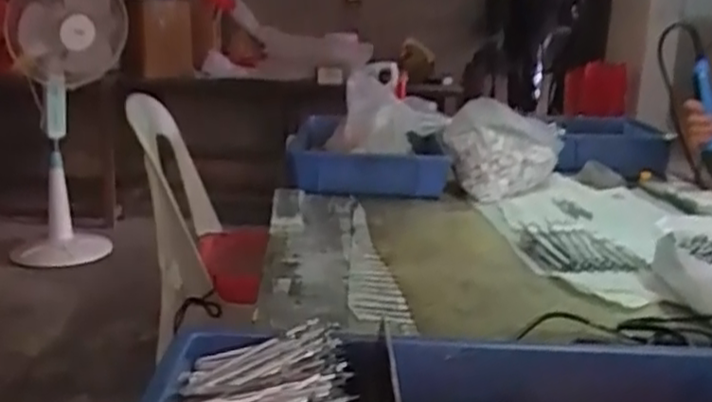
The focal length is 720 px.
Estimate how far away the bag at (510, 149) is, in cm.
132.6
